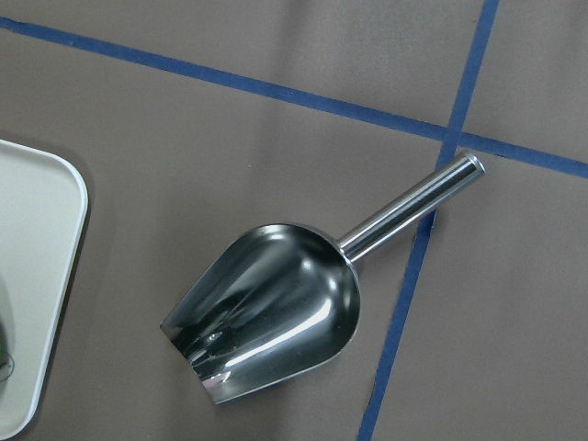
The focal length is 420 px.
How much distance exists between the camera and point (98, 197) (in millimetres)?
318

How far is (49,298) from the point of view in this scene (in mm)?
320

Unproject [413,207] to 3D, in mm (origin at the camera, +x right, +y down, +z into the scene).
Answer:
(69, -7, 248)

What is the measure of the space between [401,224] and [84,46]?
0.864ft

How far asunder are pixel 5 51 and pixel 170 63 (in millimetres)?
131

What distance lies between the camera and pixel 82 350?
1.058ft

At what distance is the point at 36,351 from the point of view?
0.32m

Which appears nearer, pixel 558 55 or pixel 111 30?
pixel 558 55

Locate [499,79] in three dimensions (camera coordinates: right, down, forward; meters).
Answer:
(0.140, -0.096, 0.291)

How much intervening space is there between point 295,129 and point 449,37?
0.12 metres

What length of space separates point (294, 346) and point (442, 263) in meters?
0.12

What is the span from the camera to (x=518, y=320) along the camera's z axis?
29.5cm

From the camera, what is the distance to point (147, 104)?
313mm

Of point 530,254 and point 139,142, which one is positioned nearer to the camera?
point 530,254

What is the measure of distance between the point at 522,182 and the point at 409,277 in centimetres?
10.1

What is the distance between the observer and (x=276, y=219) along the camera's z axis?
307mm

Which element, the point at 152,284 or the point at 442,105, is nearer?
the point at 442,105

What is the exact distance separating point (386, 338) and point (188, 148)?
198 mm

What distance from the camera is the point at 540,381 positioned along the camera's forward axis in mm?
294

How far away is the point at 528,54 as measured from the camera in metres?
0.29

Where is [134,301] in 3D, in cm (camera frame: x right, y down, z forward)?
(-12.0, 6.2, 31.8)
